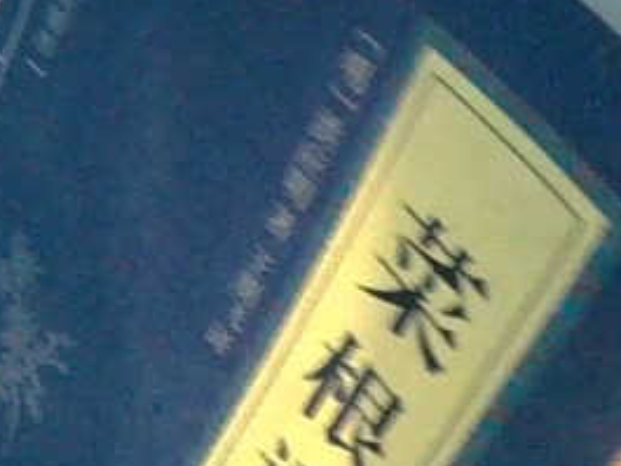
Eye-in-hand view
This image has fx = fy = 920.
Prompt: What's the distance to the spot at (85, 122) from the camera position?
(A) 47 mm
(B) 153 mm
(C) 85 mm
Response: B

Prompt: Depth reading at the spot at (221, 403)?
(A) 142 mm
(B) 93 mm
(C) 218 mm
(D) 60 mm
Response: A

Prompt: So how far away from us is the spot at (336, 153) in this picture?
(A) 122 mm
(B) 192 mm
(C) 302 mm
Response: A

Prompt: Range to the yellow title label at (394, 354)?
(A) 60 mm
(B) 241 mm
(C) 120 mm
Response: C

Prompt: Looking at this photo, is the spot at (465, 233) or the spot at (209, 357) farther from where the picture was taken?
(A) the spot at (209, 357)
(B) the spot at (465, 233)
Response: A

